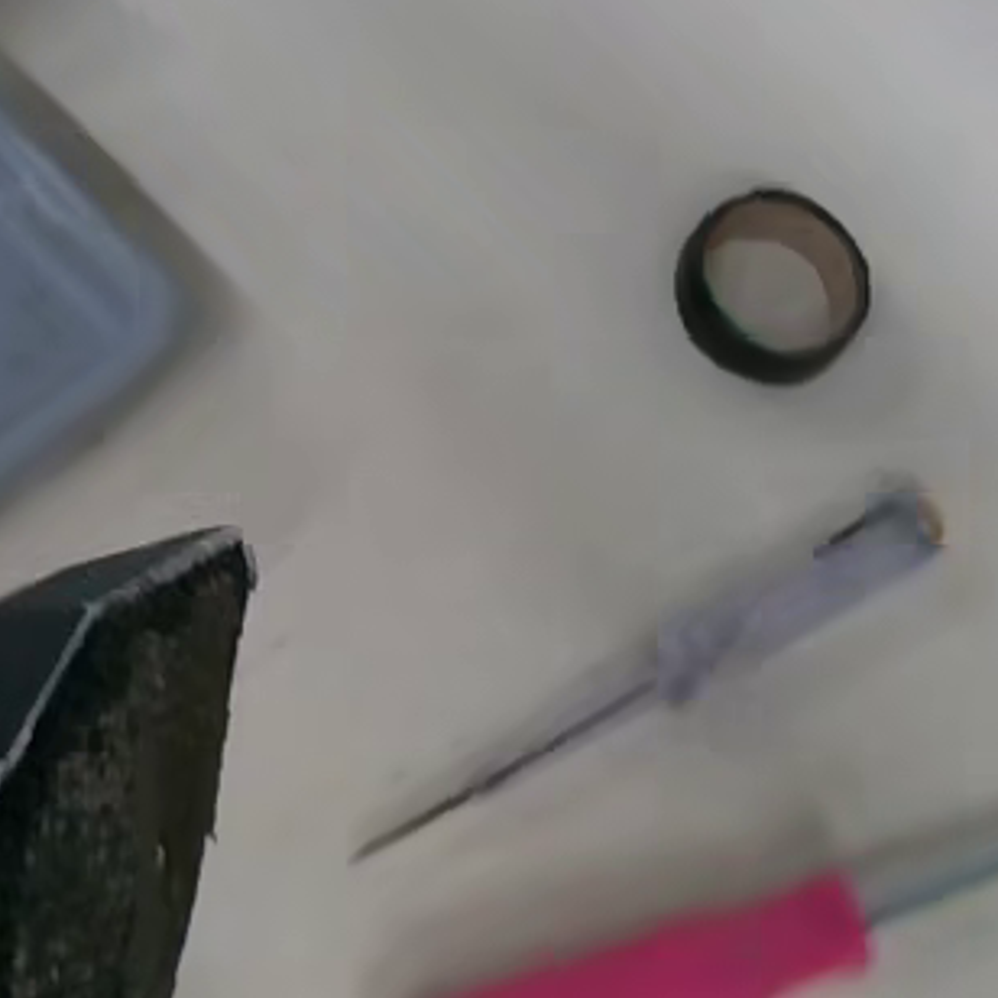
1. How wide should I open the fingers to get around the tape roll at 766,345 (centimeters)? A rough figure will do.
About 4 centimeters.
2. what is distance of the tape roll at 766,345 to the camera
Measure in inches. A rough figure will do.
About 10 inches.
